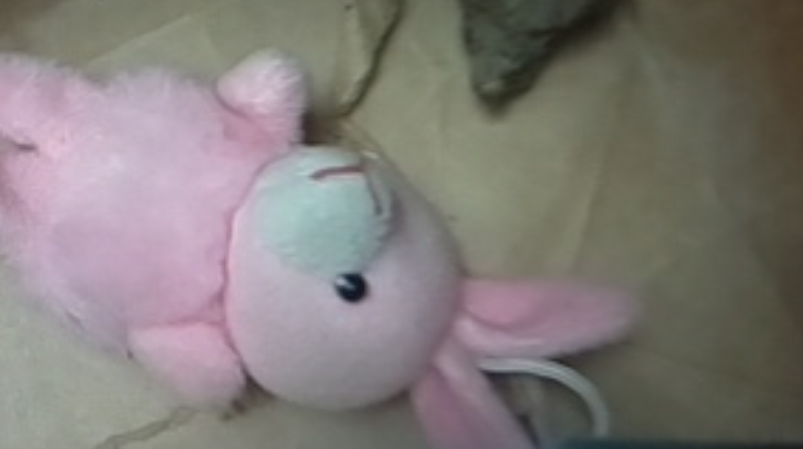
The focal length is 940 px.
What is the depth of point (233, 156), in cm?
12.8
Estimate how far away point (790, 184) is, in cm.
16.0
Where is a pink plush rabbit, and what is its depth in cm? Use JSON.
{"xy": [154, 201], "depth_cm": 12.6}
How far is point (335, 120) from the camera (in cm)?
15.8
